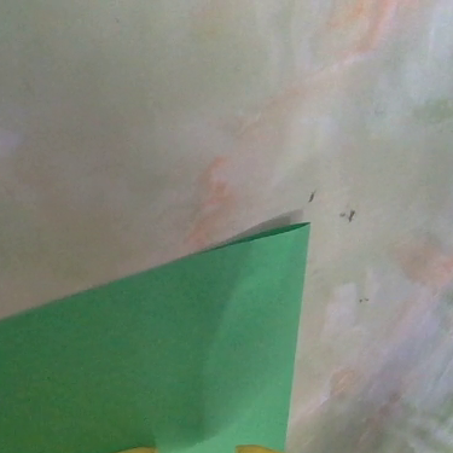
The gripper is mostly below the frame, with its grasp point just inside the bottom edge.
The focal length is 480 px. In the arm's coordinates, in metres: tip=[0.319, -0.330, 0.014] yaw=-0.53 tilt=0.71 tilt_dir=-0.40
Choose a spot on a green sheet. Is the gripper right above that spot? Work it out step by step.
Green sheet: at (169, 356)
Spot straight below the gripper: (187, 433)
Gap right in the picture ≈ -0.005 m
Gap up in the picture ≈ 0.020 m
Picture right, in the arm's axes = (cos(yaw), sin(yaw)) = (cos(-0.53), sin(-0.53)) = (0.863, -0.506)
Picture up, in the arm's axes = (-sin(yaw), cos(yaw)) = (0.506, 0.863)
Move = gap right × picture right + gap up × picture up = -0.005 × (0.863, -0.506) + 0.020 × (0.506, 0.863) = (0.006, 0.020) m
New position = tip + move = (0.319, -0.330) + (0.006, 0.020) = (0.325, -0.310) m
Length of the move = √(0.006² + 0.020²) = 0.021 m
Lined up (within 0.02 m)? 0.021 ≥ 0.02, so no
